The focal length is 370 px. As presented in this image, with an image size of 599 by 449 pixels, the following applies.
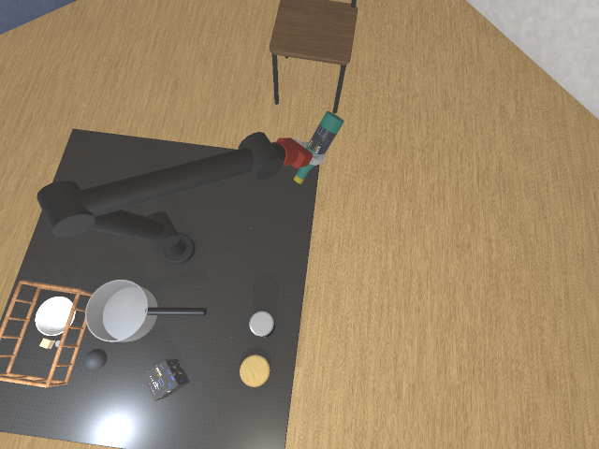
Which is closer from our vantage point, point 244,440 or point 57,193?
point 57,193

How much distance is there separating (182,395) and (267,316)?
341 millimetres

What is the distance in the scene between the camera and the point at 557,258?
7.013 ft

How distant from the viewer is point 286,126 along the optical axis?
2.37 meters

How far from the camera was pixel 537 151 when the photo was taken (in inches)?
93.06

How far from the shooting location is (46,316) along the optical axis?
1.11m

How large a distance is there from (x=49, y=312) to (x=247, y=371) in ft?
2.04

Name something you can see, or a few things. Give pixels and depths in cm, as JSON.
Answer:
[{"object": "pot", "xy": [126, 311], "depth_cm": 112.9}, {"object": "bottle", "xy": [321, 140], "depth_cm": 110.1}, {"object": "bowl", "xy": [53, 315], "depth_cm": 112.0}, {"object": "box", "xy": [165, 379], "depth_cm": 96.8}]

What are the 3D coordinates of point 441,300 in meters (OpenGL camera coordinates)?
(0.773, -0.416, -2.042)

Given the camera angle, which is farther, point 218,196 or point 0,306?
point 0,306

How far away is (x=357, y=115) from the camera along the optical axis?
241.2 cm

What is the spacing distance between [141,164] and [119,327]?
0.55m

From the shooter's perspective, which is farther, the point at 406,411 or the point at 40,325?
the point at 406,411

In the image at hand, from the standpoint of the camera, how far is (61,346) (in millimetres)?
1007

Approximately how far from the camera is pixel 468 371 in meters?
1.93

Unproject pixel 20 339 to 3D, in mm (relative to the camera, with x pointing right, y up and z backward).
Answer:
(-813, -334, -1089)

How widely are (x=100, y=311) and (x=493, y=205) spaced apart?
6.927 ft

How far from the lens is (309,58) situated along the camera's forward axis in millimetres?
1991
